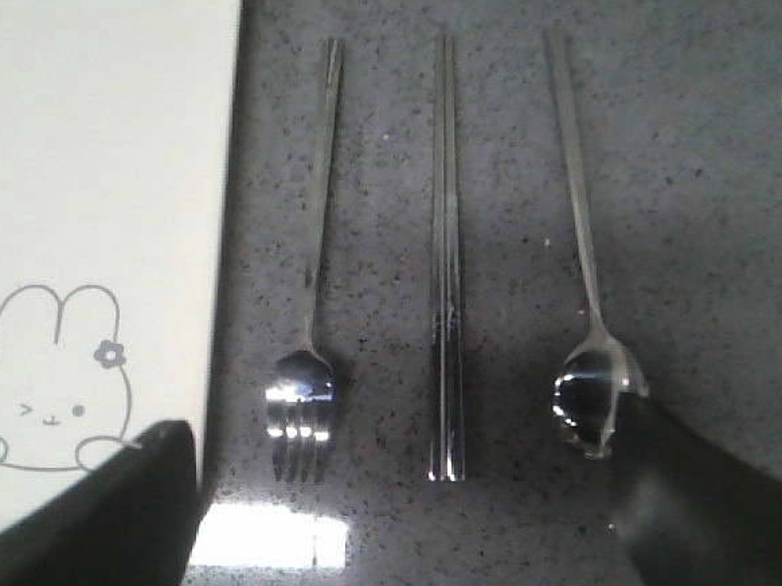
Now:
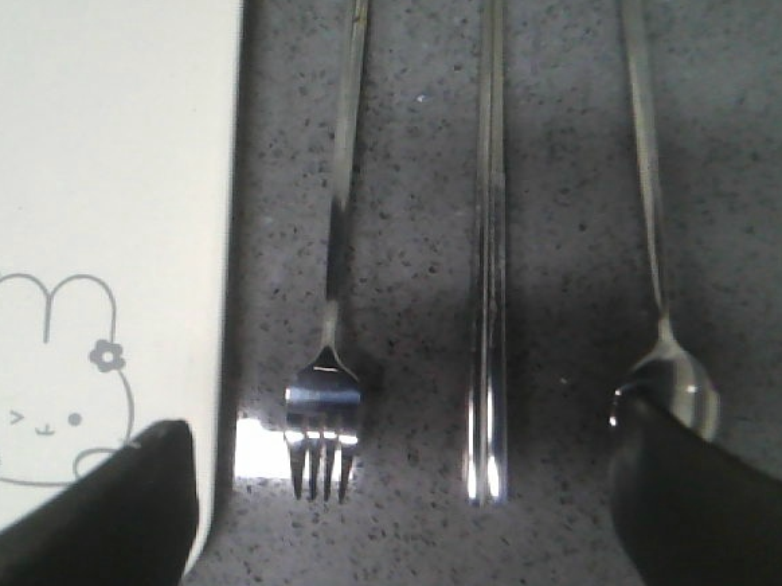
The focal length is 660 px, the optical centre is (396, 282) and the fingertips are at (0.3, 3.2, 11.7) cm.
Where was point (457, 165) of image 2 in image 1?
[417, 191]
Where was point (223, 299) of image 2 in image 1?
[214, 303]
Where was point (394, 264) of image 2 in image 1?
[364, 273]
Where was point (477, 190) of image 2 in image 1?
[435, 209]
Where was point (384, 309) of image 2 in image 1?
[355, 312]
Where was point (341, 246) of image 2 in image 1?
[318, 257]
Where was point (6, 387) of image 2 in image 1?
[17, 383]
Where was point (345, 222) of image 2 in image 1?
[321, 237]
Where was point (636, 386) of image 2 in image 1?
[577, 375]
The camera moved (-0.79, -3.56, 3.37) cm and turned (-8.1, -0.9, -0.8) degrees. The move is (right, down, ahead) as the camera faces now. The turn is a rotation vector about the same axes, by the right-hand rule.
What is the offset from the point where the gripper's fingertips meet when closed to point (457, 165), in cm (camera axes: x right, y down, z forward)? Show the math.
Same point in image 1: (417, 191)
Lens distortion: small
With the camera's turn undone = (417, 191) rotated by (8.1, 0.9, 0.8) degrees = (430, 94)
Shift in y = 94 − 165 = -71 px
Pixels from centre = 94 − 282 = -188 px
Depth = (focal length × move down − pixels from centre × move ahead) / shift = (660 × (-3.56) − (-188) × 3.37) / (-71) = (-2349.6 − (-633.56)) / (-71) = -1716.04 / (-71) = 24.2 cm
Right of the camera = (x − centre x) × depth / focal length = (457 − 396) × 24.2 / 660 = 2.2 cm
Down from the camera = (y − centre y) × depth / focal length = (165 − 282) × 24.2 / 660 = -4.3 cm
Offset = (right, down, depth) − fingertips = (2.2, -4.3, 24.2) − (0.3, 3.2, 11.7) = (1.9, -7.5, 12.5) cm
If I closed now, would that point be between the fingertips? no
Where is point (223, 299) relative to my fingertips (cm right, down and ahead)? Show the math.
Same point in image 1: (214, 303)
Lens distortion: small
With the camera's turn undone = (214, 303) rotated by (8.1, 0.9, 0.8) degrees = (224, 207)
Shift in y = 207 − 299 = -92 px
Pixels from centre = 207 − 282 = -75 px
Depth = (focal length × move down − pixels from centre × move ahead) / shift = (660 × (-3.56) − (-75) × 3.37) / (-92) = (-2349.6 − (-252.75)) / (-92) = -2096.85 / (-92) = 22.8 cm
Right of the camera = (x − centre x) × depth / focal length = (223 − 396) × 22.8 / 660 = -6.0 cm
Down from the camera = (y − centre y) × depth / focal length = (299 − 282) × 22.8 / 660 = 0.6 cm
Offset = (right, down, depth) − fingertips = (-6.0, 0.6, 22.8) − (0.3, 3.2, 11.7) = (-6.3, -2.6, 11.1) cm
If I closed now, would that point be between the fingertips? no
